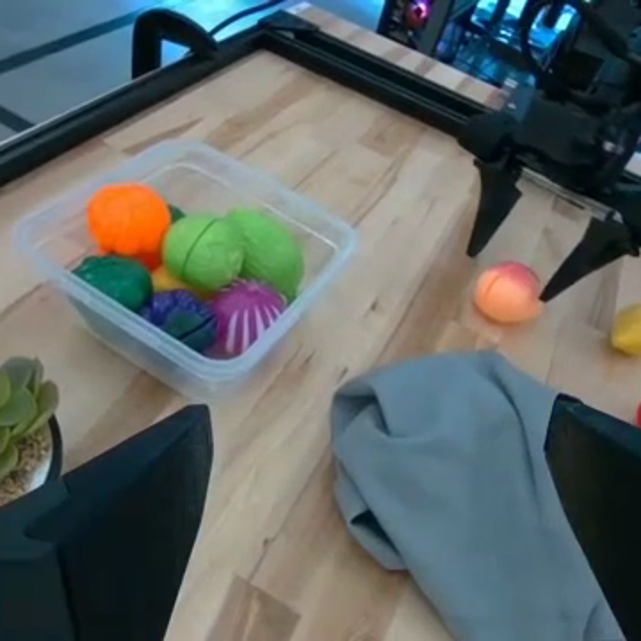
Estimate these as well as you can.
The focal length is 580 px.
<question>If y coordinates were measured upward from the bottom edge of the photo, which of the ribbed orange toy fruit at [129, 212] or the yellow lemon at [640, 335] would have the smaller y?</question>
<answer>the yellow lemon</answer>
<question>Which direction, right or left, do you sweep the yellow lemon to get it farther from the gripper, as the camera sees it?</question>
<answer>right</answer>
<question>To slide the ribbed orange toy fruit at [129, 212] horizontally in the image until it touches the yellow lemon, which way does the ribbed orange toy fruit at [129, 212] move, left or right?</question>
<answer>right</answer>
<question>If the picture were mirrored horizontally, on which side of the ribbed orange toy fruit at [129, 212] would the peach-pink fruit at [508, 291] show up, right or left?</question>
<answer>left</answer>
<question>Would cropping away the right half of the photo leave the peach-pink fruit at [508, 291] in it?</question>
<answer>no</answer>
